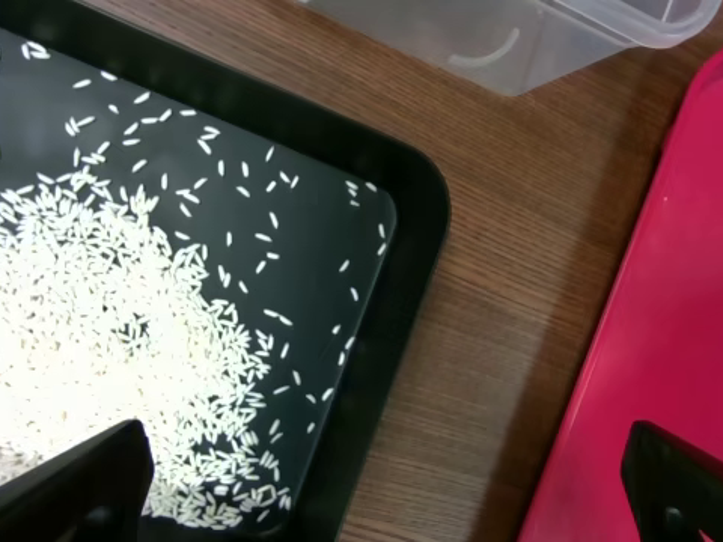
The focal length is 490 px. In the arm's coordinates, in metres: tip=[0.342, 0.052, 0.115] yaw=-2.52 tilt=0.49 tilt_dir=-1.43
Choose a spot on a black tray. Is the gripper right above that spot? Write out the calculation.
Black tray: at (91, 36)
Where the gripper would land: (321, 340)
Offset right in the picture: about -0.084 m
Offset up in the picture: about 0.113 m
Picture right, in the arm's axes = (cos(yaw), sin(yaw)) = (cos(-2.52), sin(-2.52)) = (-0.813, -0.582)
Picture up, in the arm's axes = (-sin(yaw), cos(yaw)) = (0.582, -0.813)
Move = offset right * picture right + offset up * picture up = -0.084 * (-0.813, -0.582) + 0.113 * (0.582, -0.813) = (0.134, -0.043) m
New position = tip + move = (0.342, 0.052) + (0.134, -0.043) = (0.476, 0.009) m
Length of the move = sqrt(0.134^2 + (-0.043)^2) = 0.141 m
Lined up (within 0.02 m)? 0.141 >= 0.02, so no
